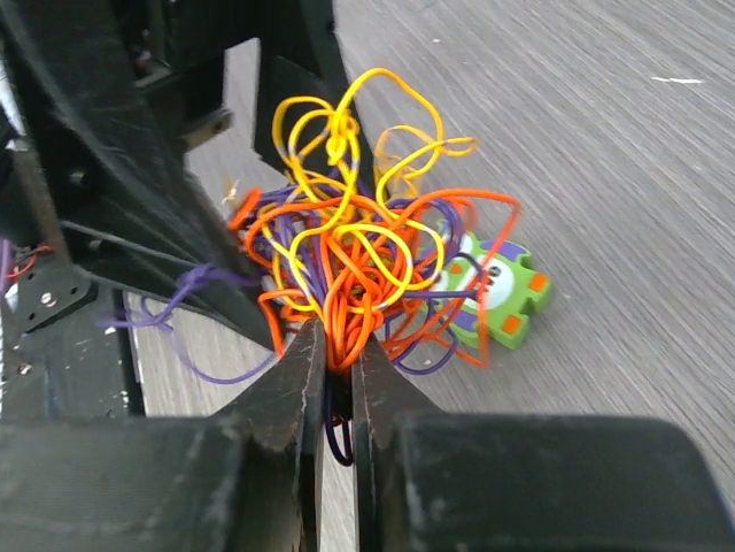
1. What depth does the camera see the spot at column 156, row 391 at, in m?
Roughly 0.311 m.
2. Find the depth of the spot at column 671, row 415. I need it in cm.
Estimated at 21.8 cm.
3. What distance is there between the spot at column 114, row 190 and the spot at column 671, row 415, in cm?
It comes to 23.8 cm.
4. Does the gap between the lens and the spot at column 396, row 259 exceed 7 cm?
yes
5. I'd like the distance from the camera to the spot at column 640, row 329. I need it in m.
Close to 0.237 m.
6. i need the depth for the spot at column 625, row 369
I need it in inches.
Approximately 9.1 in.
